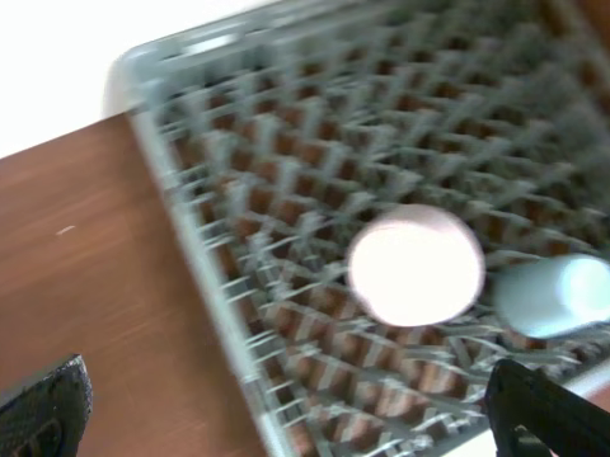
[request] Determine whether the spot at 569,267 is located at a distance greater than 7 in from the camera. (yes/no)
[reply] Yes.
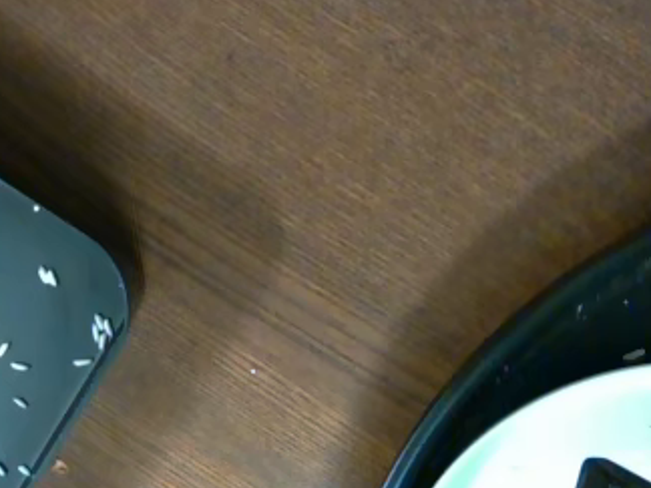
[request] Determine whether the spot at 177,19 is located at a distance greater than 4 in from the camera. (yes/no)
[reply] Yes.
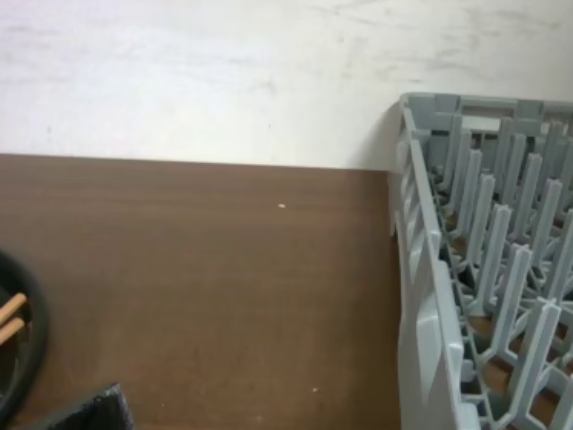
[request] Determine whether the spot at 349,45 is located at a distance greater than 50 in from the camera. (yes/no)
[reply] No.
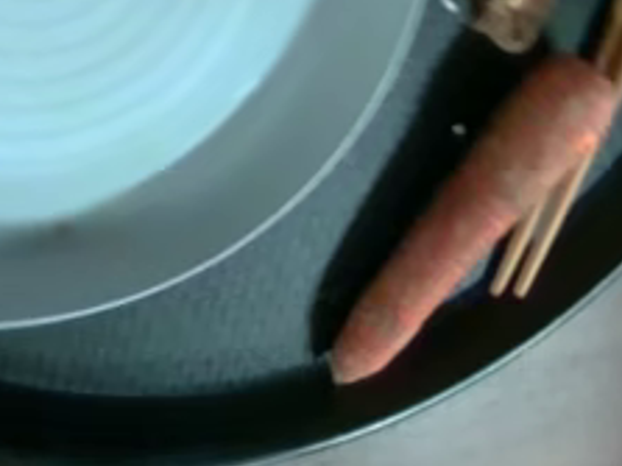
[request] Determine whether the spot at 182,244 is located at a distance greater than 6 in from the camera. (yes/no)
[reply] Yes.
